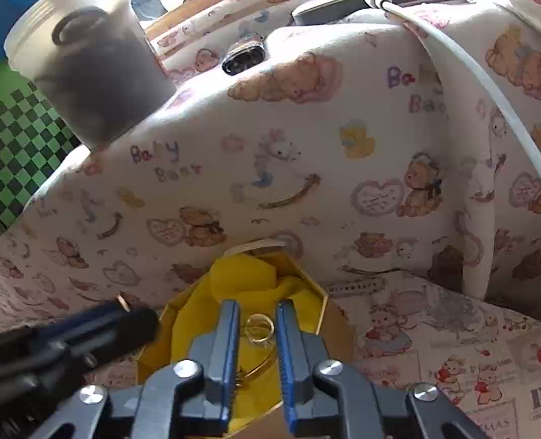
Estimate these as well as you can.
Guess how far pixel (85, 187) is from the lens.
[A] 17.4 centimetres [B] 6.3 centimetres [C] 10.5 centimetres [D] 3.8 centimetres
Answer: A
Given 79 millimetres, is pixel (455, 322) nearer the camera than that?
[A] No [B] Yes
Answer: A
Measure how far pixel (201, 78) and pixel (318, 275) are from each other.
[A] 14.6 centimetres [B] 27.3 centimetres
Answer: A
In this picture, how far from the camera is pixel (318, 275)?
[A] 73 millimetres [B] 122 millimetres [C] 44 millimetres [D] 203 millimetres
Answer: D
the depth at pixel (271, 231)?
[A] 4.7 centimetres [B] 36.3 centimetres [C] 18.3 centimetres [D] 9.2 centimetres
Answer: C
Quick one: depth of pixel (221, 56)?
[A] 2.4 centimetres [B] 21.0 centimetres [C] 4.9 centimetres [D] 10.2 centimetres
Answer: B
